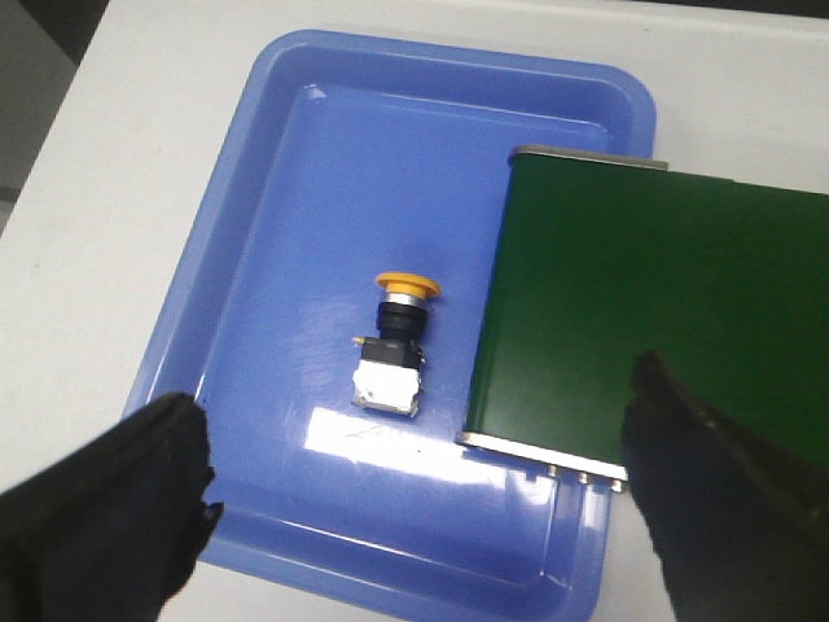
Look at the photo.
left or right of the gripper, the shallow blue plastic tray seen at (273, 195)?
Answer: Left.
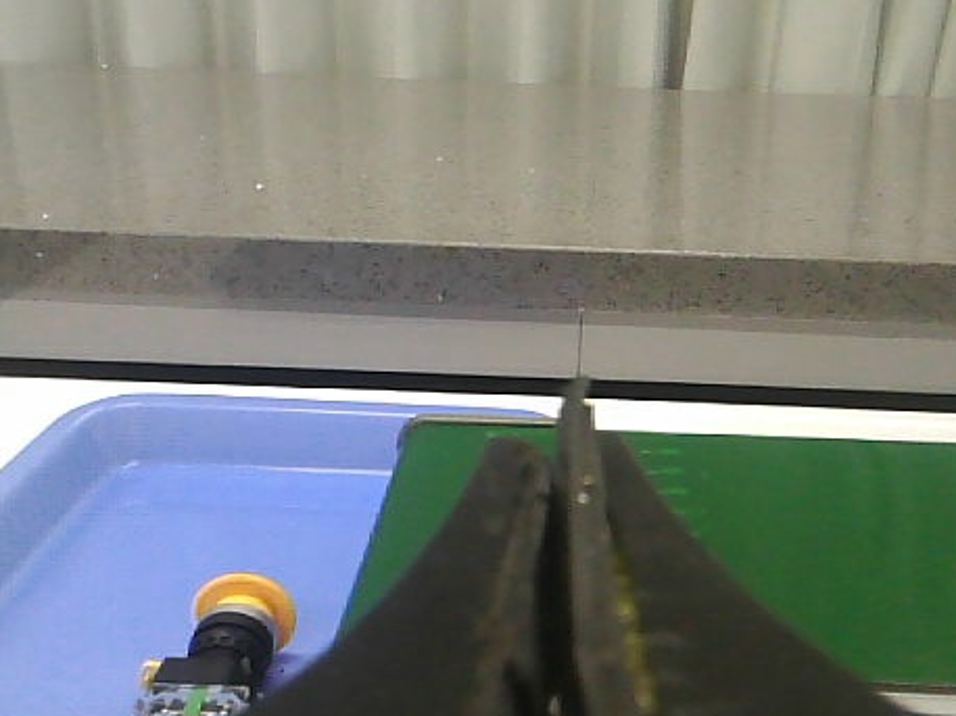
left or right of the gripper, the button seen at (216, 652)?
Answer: Left.
